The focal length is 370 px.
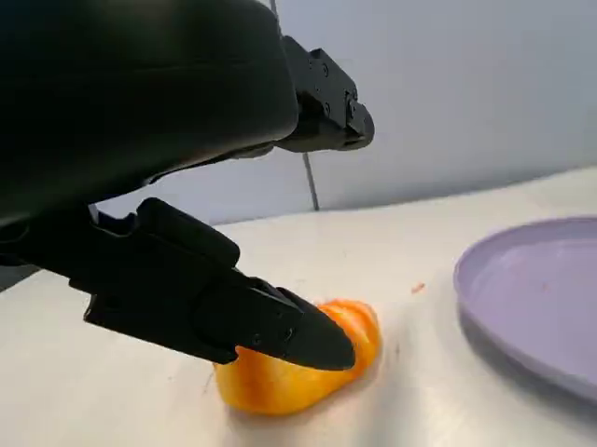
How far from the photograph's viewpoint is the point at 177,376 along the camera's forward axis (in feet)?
0.844

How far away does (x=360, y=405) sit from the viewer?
0.663ft

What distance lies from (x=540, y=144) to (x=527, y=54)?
4.15 inches

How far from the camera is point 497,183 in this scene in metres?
0.465

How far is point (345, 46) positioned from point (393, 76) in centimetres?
6.7

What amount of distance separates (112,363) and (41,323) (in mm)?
156

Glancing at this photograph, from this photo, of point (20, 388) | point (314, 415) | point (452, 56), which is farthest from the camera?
point (452, 56)

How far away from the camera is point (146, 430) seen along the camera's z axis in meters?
0.216

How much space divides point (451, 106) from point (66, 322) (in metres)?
0.488

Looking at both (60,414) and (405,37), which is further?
(405,37)

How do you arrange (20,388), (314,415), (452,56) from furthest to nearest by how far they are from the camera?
(452,56), (20,388), (314,415)

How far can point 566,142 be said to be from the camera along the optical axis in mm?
428

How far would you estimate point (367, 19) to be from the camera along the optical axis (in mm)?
414

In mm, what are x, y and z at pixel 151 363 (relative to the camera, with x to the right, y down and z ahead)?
(-116, 106, 278)

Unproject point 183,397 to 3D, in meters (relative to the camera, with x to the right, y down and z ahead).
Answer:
(-0.078, 0.113, 0.237)

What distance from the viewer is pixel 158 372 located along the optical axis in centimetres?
26.6

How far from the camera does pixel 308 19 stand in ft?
1.421

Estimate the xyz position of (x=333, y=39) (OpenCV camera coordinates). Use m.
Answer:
(0.035, -0.221, 0.433)

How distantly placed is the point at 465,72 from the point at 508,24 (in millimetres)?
60

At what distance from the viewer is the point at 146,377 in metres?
0.263

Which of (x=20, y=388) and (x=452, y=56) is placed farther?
(x=452, y=56)

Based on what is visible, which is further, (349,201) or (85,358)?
(349,201)

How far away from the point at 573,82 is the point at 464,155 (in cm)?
13.2
